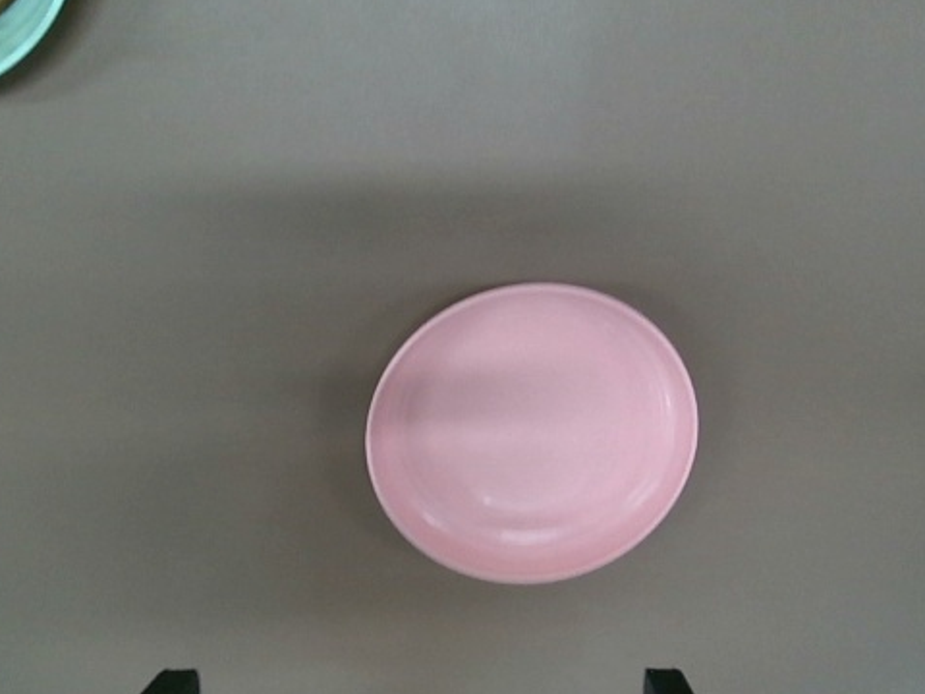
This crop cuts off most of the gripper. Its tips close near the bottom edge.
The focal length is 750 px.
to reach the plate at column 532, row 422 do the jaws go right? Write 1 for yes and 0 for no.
1

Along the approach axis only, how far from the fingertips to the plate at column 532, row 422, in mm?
about 304 millimeters

